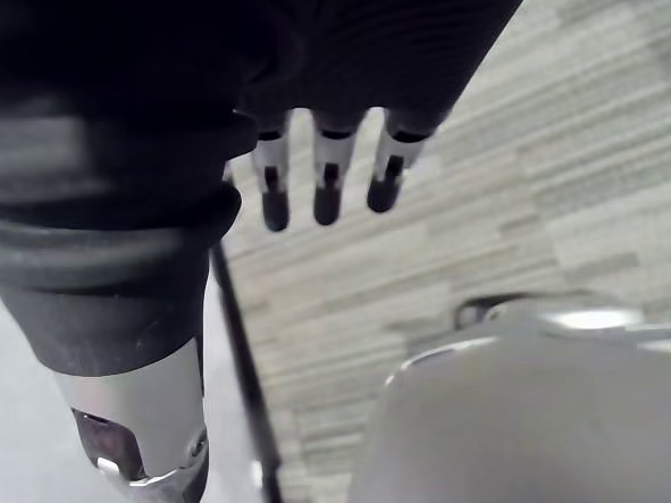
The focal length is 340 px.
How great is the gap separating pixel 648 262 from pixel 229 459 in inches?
25.96

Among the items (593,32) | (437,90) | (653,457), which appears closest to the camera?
(437,90)

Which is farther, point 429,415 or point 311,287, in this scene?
point 311,287

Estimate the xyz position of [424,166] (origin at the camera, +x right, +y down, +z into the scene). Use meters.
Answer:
(0.143, -0.138, 0.566)

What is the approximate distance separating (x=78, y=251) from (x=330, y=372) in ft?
1.914

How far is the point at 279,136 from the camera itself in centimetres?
11.9

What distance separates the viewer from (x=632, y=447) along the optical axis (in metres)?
0.155

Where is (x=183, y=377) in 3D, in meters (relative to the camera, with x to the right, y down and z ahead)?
(-0.032, 0.027, 0.070)

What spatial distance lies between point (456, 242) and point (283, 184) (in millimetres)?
440

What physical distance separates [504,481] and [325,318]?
0.453 m

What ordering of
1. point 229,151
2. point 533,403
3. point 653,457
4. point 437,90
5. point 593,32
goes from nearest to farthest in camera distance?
point 229,151 < point 437,90 < point 653,457 < point 533,403 < point 593,32

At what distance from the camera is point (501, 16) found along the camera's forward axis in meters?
0.071

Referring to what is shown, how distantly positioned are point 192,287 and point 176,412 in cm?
3.0

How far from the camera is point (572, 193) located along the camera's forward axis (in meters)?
0.493

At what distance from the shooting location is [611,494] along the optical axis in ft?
0.462

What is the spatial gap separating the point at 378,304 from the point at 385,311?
16mm

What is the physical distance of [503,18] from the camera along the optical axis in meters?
0.072

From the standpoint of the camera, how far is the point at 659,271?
0.452m

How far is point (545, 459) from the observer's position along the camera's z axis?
163 mm

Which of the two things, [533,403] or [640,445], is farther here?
[533,403]

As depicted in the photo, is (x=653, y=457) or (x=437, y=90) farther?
(x=653, y=457)

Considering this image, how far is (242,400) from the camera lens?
1.965 feet

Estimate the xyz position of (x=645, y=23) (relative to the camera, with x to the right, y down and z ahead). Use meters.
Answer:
(0.424, -0.312, 0.481)
